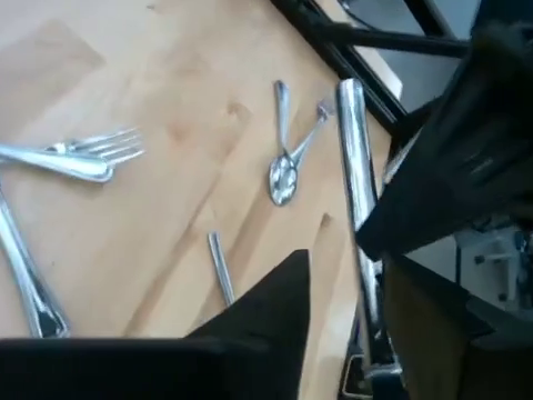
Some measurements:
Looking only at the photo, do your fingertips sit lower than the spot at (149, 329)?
no
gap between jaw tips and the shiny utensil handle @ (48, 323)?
232 millimetres
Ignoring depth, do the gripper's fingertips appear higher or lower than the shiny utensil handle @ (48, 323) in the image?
higher
